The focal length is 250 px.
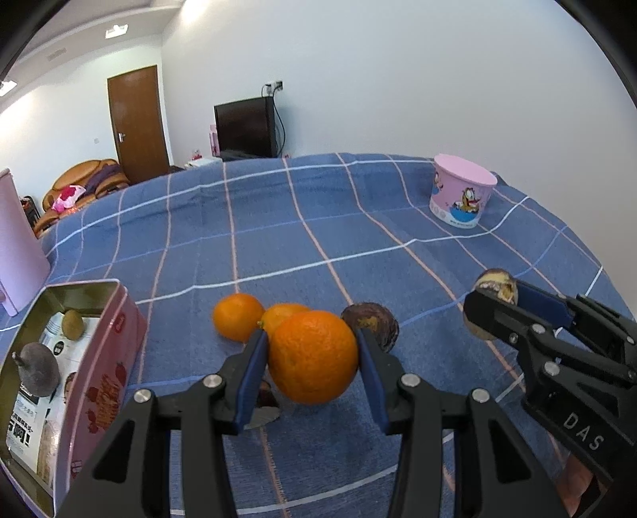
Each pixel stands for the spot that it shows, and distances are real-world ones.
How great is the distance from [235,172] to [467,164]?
1.145ft

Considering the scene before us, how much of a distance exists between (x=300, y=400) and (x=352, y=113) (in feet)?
4.337

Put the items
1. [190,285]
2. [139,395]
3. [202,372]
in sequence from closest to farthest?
[139,395] < [202,372] < [190,285]

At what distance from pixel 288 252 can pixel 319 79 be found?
133.5 centimetres

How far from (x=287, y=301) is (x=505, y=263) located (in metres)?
0.271

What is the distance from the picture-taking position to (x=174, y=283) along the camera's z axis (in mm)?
216

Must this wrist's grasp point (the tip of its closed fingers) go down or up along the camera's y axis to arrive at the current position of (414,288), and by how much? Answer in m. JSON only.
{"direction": "up", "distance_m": 0.020}

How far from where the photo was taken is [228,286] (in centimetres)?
21.3

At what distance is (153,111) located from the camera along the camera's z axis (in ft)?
8.910

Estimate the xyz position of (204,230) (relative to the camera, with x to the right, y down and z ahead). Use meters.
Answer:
(-0.137, -0.054, 0.288)

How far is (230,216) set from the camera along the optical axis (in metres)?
0.302

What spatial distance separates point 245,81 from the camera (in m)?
1.435

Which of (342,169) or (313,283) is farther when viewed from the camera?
(342,169)

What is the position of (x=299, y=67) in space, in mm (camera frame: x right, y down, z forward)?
(-75, -1241, 1085)

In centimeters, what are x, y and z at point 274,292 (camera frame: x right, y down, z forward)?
(-3.2, 1.7, 20.8)

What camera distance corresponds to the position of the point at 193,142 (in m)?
2.532

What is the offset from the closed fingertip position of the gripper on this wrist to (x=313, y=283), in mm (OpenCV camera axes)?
(2, -25, 86)

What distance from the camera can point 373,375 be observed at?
8.3 centimetres

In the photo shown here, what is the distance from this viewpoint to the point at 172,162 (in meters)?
3.470

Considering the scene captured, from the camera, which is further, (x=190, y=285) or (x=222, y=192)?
(x=222, y=192)

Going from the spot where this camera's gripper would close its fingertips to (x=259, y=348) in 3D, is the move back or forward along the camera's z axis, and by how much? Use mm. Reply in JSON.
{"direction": "back", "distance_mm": 29}

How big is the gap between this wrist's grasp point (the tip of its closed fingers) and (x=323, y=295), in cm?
7.7

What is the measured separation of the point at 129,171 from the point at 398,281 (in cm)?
441.7

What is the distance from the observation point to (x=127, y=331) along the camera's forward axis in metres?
0.145

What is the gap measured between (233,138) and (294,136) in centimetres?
55.6

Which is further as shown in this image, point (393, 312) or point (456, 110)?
point (456, 110)

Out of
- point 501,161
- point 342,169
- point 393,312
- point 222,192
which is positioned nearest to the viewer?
point 393,312
